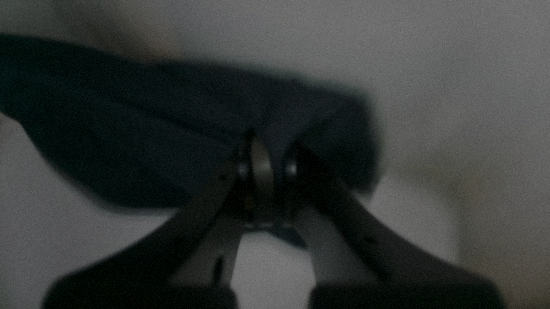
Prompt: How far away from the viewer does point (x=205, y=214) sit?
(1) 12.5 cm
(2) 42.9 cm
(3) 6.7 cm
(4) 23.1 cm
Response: 3

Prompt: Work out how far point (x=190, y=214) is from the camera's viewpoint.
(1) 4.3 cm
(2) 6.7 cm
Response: 2

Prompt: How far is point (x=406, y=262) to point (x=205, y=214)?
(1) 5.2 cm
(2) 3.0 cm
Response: 1

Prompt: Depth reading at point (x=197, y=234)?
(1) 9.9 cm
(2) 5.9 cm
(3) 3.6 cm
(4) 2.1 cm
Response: 2

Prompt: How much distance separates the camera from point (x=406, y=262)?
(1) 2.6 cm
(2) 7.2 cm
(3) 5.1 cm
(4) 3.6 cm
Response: 3

